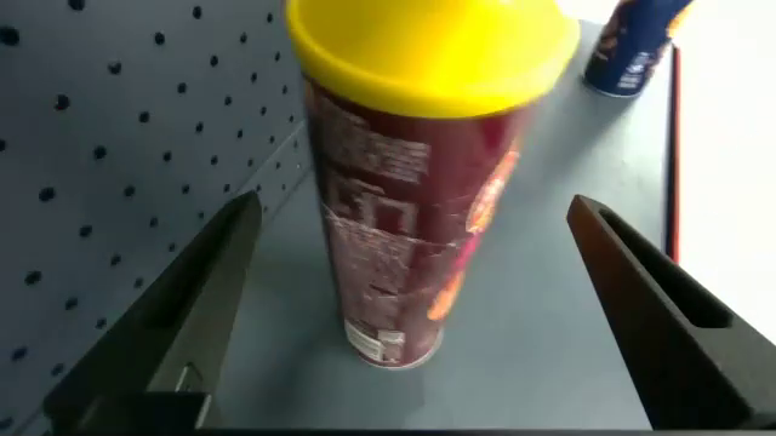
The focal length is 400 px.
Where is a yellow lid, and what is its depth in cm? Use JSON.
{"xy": [421, 58], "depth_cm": 8.3}
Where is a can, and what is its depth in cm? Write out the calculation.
Position in the image: (645, 22)
Edge pixels: (607, 24), (661, 55)
Size in the image = √((661 − 607)² + (55 − 24)²) = 62 px
Physical size ≈ 5.8 cm
Distance = focal length × physical size / size in the image = 400 × 5.8 / 62 = 37.4 cm
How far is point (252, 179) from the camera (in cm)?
27.5
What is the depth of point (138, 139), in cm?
18.6
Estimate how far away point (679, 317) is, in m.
0.079
